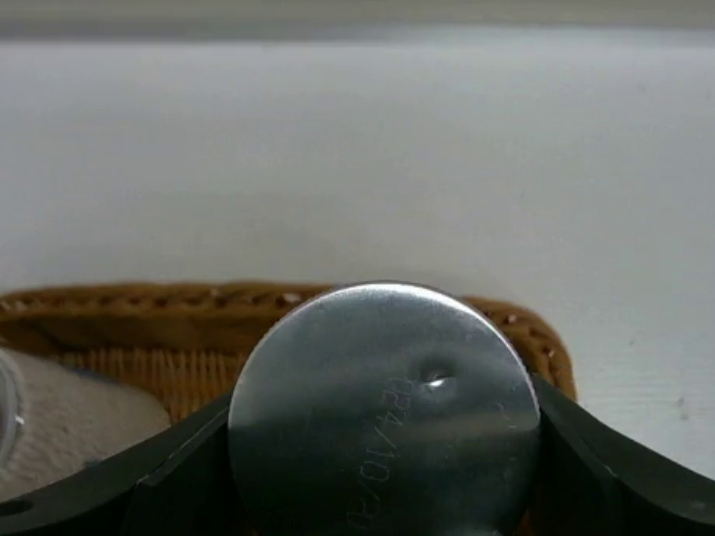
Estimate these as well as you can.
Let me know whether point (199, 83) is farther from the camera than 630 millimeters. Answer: No
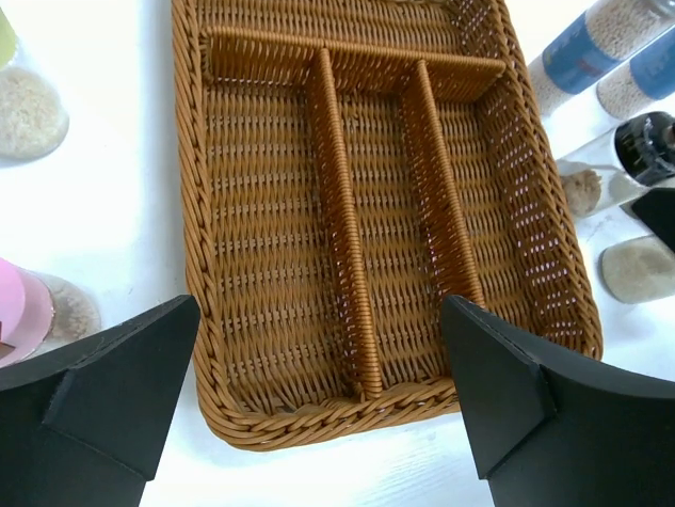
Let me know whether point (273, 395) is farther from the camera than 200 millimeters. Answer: Yes
